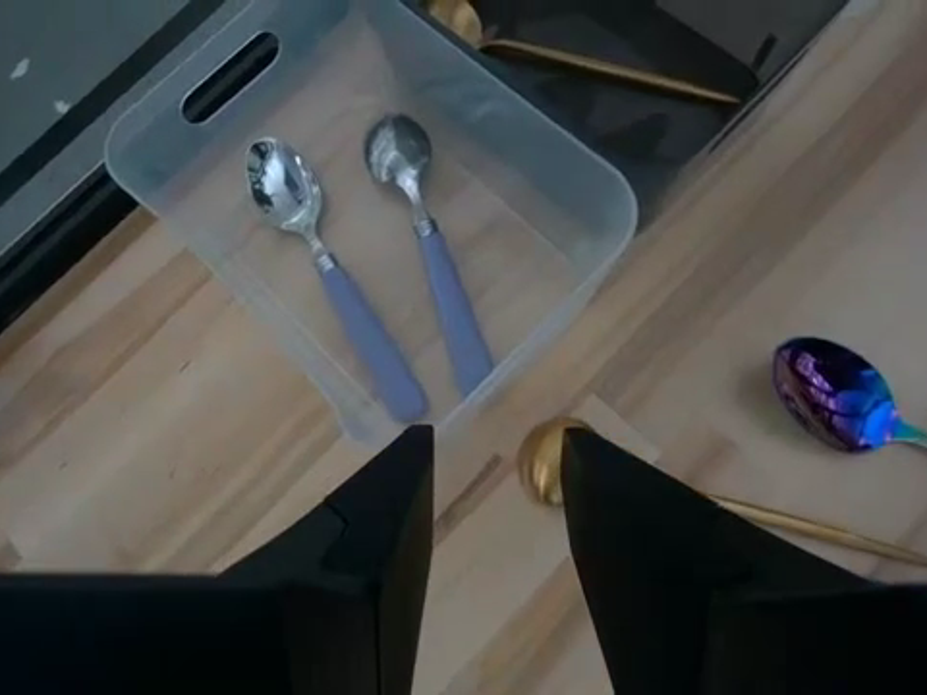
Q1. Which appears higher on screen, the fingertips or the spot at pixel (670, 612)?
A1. the fingertips

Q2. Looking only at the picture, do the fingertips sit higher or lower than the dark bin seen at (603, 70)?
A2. lower

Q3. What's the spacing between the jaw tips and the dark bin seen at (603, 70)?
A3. 28.8 cm

